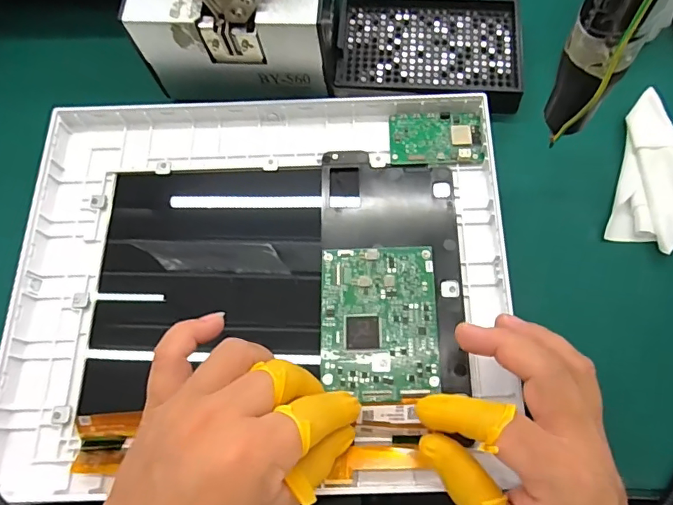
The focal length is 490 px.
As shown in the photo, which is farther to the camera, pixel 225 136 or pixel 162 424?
pixel 225 136

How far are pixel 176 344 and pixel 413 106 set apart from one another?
0.224 meters

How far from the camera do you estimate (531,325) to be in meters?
0.252

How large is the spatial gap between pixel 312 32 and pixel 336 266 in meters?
0.146

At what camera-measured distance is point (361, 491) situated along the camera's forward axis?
25.4 centimetres

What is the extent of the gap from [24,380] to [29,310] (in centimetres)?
4.3

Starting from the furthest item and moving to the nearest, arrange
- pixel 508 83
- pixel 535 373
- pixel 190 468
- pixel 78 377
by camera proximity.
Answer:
pixel 508 83, pixel 78 377, pixel 535 373, pixel 190 468

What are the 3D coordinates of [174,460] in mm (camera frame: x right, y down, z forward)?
(-66, 85, 201)

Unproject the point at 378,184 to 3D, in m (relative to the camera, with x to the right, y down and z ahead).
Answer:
(0.029, -0.045, 0.329)

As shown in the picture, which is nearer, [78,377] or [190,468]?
[190,468]

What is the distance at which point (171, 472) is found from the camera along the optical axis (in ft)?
0.655

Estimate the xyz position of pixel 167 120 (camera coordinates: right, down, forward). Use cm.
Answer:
(-12.1, -9.5, 36.8)

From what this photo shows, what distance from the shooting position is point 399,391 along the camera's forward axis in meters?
0.274

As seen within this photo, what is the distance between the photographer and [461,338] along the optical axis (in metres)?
0.250

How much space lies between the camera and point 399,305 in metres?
0.293

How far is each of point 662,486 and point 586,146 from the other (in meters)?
0.228

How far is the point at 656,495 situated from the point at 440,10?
1.209ft

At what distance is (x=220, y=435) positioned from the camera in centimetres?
20.0

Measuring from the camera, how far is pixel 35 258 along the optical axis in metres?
0.330

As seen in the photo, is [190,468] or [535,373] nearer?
[190,468]

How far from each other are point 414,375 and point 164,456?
137 mm

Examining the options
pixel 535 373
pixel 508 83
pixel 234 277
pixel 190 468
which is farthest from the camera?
pixel 234 277

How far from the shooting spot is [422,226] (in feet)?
1.040
